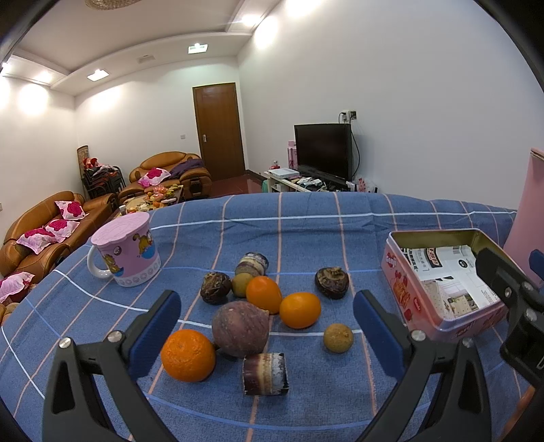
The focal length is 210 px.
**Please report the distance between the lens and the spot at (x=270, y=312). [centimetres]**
19.7 cm

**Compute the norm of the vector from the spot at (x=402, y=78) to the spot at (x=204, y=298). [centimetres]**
152.1 cm

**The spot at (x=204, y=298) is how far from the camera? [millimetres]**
211 mm

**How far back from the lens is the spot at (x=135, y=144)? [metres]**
3.228 m

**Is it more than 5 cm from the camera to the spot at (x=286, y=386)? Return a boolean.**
True

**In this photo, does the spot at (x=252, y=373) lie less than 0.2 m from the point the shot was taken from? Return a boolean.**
True

